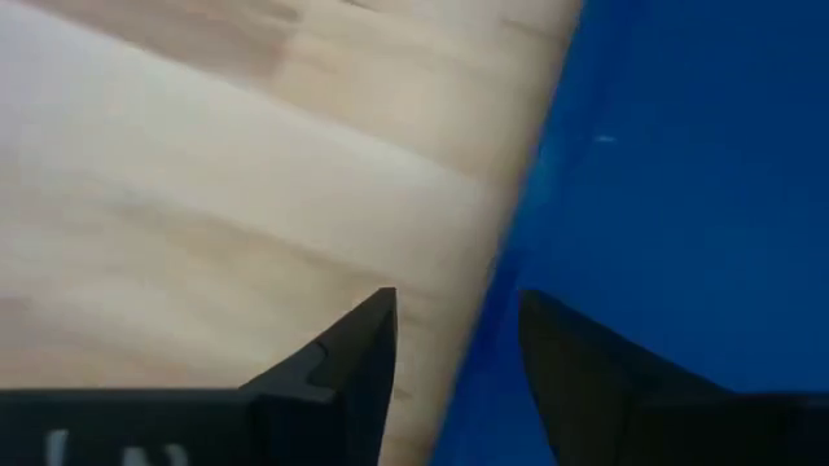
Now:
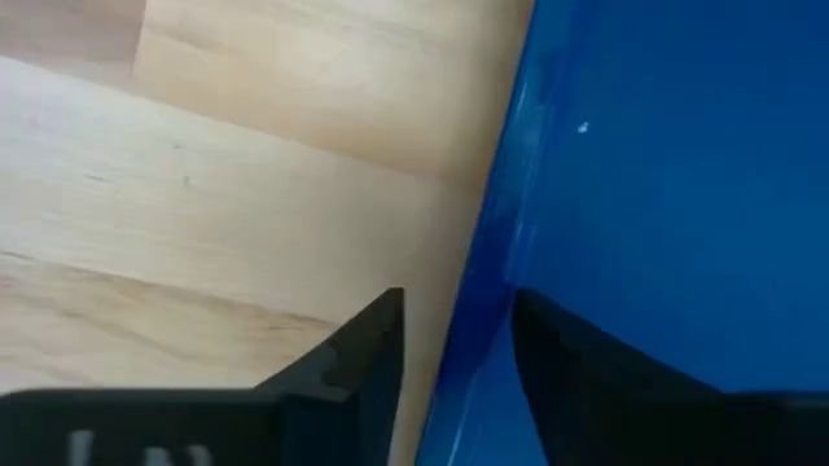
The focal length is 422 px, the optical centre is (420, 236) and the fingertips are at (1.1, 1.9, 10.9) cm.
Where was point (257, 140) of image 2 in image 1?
[352, 138]
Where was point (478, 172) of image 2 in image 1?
[516, 177]
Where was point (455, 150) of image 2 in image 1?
[500, 159]
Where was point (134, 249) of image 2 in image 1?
[251, 208]
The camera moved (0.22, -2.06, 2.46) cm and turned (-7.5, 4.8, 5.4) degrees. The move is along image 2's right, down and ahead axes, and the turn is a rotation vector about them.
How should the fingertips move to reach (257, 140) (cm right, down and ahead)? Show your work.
In image 1: (352, 138)
Lens distortion: small
Corrected for the turn = (352, 138) rotated by (7.5, -4.8, -5.4) degrees = (299, 84)
Shift in y = 84 - 140 = -56 px
Pixels from centre = 84 - 236 = -152 px
Depth = (focal length * move down - pixels from centre * move ahead) / shift = (422 * (-2.06) - (-152) * 2.46) / (-56) = (-869.32 - (-373.92)) / (-56) = -495.4 / (-56) = 8.8 cm
Right of the camera = (x - centre x) * depth / focal length = (257 - 420) * 8.8 / 422 = -3.4 cm
Down from the camera = (y - centre y) * depth / focal length = (140 - 236) * 8.8 / 422 = -2.0 cm
Offset = (right, down, depth) - fingertips = (-3.4, -2.0, 8.8) - (1.1, 1.9, 10.9) = (-4.5, -3.9, -2.1) cm
Between the fingers? no
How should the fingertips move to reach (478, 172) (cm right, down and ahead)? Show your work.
In image 1: (516, 177)
Lens distortion: small
Corrected for the turn = (516, 177) rotated by (7.5, -4.8, -5.4) degrees = (473, 113)
Shift in y = 113 - 172 = -59 px
Pixels from centre = 113 - 236 = -123 px
Depth = (focal length * move down - pixels from centre * move ahead) / shift = (422 * (-2.06) - (-123) * 2.46) / (-59) = (-869.32 - (-302.58)) / (-59) = -566.74 / (-59) = 9.6 cm
Right of the camera = (x - centre x) * depth / focal length = (478 - 420) * 9.6 / 422 = 1.3 cm
Down from the camera = (y - centre y) * depth / focal length = (172 - 236) * 9.6 / 422 = -1.5 cm
Offset = (right, down, depth) - fingertips = (1.3, -1.5, 9.6) - (1.1, 1.9, 10.9) = (0.2, -3.4, -1.3) cm
Between the fingers? no
